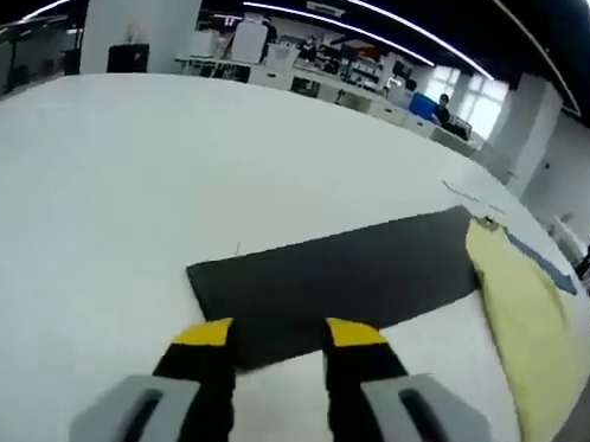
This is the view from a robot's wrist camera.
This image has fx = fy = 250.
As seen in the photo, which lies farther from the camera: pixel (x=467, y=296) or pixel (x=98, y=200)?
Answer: For pixel (x=467, y=296) versus pixel (x=98, y=200), the deeper object is pixel (x=467, y=296).
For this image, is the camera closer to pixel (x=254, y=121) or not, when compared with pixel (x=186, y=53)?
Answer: yes
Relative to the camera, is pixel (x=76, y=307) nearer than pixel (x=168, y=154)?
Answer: yes
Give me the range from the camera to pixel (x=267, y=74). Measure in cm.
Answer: Seen from the camera, pixel (x=267, y=74) lies at a depth of 185.3 centimeters.
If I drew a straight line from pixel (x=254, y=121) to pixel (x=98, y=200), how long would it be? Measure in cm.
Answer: The actual distance between pixel (x=254, y=121) and pixel (x=98, y=200) is close to 36.6 centimeters.
